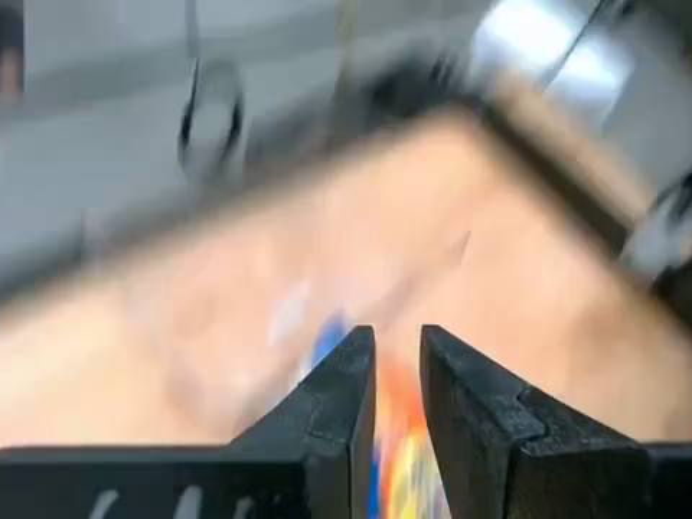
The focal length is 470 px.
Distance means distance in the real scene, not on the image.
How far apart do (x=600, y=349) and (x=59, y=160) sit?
140.4cm

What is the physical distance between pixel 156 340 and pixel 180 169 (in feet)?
3.79

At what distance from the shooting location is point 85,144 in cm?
137.0

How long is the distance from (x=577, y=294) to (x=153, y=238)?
1.459 feet

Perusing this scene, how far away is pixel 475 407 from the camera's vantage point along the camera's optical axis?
0.07 meters

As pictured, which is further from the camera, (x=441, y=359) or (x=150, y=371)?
(x=150, y=371)

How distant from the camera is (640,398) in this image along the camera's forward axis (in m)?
0.47

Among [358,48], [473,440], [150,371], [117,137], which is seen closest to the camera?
[473,440]

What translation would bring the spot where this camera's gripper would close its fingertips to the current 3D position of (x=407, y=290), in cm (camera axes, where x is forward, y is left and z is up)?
(35.2, -4.7, -1.1)

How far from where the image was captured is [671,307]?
1.763ft

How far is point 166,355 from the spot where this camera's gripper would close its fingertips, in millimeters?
306

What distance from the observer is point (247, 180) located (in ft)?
1.52

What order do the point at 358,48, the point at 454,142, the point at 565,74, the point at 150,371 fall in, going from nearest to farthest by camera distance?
the point at 150,371, the point at 454,142, the point at 565,74, the point at 358,48

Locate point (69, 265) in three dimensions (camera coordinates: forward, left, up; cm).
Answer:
(37.3, 21.8, -0.5)

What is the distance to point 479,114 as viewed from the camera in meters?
0.62

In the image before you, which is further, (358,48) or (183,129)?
(358,48)

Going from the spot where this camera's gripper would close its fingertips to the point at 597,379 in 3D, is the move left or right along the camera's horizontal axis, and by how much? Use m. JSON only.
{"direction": "right", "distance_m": 0.243}

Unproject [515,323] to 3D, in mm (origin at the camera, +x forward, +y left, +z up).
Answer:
(474, -174, -66)

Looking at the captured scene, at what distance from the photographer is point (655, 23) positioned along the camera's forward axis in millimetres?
768

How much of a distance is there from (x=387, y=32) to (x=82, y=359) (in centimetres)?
213.9

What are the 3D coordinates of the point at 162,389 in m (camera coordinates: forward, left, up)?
(0.354, 0.138, -0.098)

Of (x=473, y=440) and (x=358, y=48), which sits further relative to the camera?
(x=358, y=48)

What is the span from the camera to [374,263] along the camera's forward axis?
467 millimetres

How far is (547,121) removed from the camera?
2.184 ft

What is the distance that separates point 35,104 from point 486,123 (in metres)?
1.37

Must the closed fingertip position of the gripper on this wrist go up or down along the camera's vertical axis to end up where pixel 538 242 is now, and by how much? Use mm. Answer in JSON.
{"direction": "up", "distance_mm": 40}

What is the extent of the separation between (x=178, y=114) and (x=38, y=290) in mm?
1296
